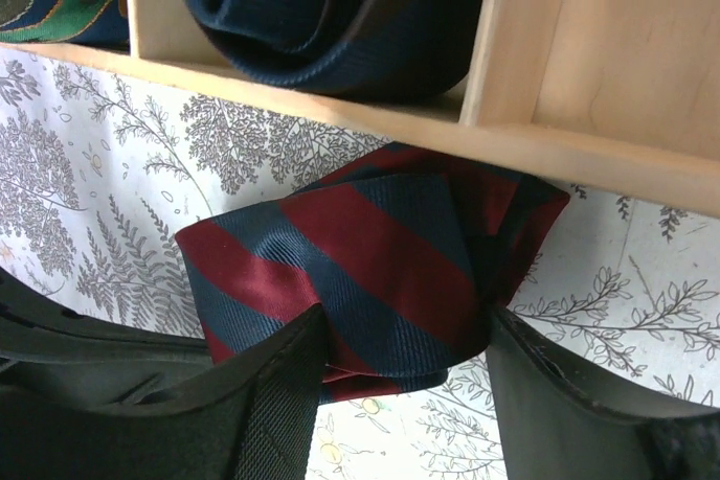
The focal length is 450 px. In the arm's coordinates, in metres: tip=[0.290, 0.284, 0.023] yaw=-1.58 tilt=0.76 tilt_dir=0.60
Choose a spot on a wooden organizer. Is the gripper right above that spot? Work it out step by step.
Wooden organizer: pixel (632, 167)
Going straight down, the gripper lands at: (408, 311)
Offset right in the picture ~ 0.063 m
Offset up in the picture ~ 0.052 m
Picture right, in the arm's axes = (cos(yaw), sin(yaw)) = (cos(-1.58), sin(-1.58)) = (-0.009, -1.000)
Picture up, in the arm's axes = (-sin(yaw), cos(yaw)) = (1.000, -0.009)
Move = offset right * picture right + offset up * picture up = 0.063 * (-0.009, -1.000) + 0.052 * (1.000, -0.009) = (0.051, -0.063) m
Goal = tip + move = (0.290, 0.284) + (0.051, -0.063) = (0.341, 0.221) m
Distance to move = sqrt(0.051**2 + (-0.063)**2) = 0.081 m
Lined up (within 0.02 m)? 0.081 >= 0.02, so no
